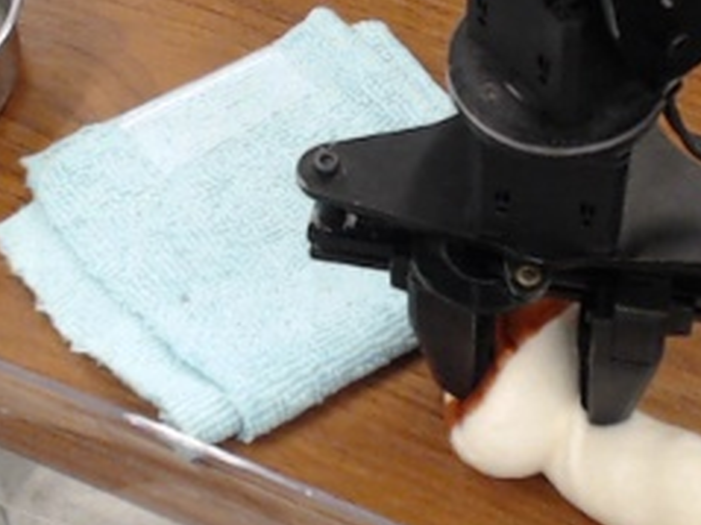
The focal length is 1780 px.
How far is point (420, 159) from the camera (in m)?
0.355
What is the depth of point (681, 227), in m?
0.344
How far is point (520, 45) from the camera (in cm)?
29.6
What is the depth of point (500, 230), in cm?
33.9
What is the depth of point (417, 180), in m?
0.352
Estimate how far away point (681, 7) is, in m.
0.277
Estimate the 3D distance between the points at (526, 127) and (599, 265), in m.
0.050
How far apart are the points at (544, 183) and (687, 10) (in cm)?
5.6
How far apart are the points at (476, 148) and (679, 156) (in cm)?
5.3
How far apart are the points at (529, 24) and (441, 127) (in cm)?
7.4
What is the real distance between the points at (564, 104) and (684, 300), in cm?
8.1
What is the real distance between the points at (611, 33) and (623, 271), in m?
0.087
